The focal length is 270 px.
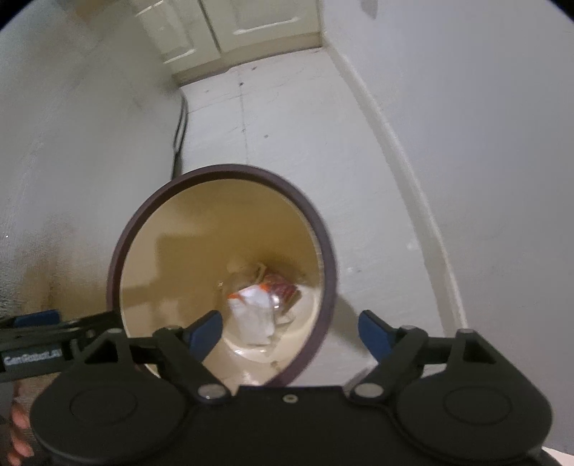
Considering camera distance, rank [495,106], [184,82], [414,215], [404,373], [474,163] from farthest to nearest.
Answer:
[184,82] → [414,215] → [474,163] → [495,106] → [404,373]

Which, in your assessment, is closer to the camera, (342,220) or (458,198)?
(458,198)

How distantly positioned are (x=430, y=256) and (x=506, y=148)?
0.273 metres

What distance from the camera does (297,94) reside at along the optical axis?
654mm

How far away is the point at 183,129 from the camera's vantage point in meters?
0.666

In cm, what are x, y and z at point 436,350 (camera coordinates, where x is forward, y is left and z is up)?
(8.0, -5.1, -3.6)

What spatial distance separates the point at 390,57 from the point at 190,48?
0.644 meters

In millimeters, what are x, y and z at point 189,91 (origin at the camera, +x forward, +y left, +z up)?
(748, 351, 535)

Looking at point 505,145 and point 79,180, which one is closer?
point 505,145

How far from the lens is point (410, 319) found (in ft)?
1.424

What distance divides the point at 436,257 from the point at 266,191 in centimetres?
31.9

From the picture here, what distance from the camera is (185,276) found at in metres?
0.353

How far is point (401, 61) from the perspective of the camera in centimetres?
33.9

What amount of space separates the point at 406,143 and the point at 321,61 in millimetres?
500

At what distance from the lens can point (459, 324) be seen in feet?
1.173

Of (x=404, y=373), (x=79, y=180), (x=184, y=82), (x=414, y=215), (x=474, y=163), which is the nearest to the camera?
(x=404, y=373)

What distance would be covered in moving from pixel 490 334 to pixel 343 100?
63.0cm

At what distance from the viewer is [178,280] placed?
34.5 centimetres

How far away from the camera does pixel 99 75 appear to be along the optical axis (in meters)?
0.326

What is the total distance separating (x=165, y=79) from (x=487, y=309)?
90.4cm

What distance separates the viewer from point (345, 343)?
439mm

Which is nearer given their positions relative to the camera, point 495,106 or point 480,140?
point 495,106

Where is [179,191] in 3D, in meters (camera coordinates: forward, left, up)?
(0.273, 0.126, 0.062)
